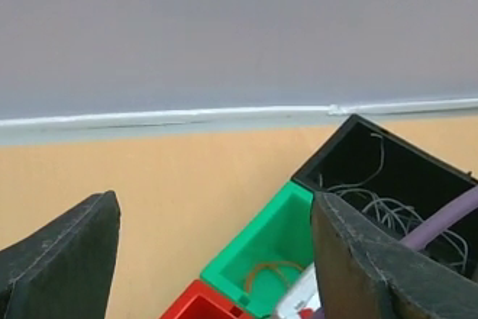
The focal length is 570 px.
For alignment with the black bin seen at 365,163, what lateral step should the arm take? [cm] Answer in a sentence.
The sideways correction needed to align the end effector with the black bin seen at 365,163 is 12.7 centimetres to the right.
